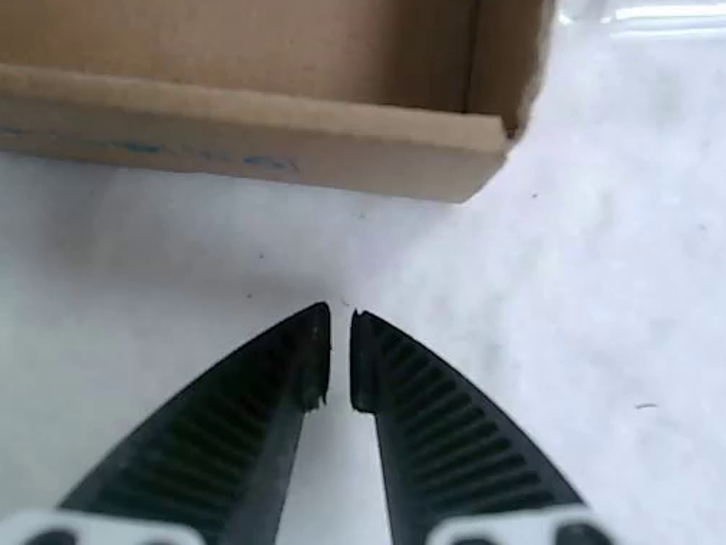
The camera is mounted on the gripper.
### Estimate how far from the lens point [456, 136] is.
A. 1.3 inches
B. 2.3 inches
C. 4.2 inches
C. 4.2 inches

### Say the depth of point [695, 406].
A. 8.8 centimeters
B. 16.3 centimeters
B. 16.3 centimeters

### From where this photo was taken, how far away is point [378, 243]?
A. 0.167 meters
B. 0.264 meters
A. 0.167 meters

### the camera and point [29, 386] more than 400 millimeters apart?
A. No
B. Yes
A. No

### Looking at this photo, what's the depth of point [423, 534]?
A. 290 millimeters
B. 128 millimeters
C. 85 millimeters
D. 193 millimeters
C. 85 millimeters

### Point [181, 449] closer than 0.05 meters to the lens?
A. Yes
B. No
B. No

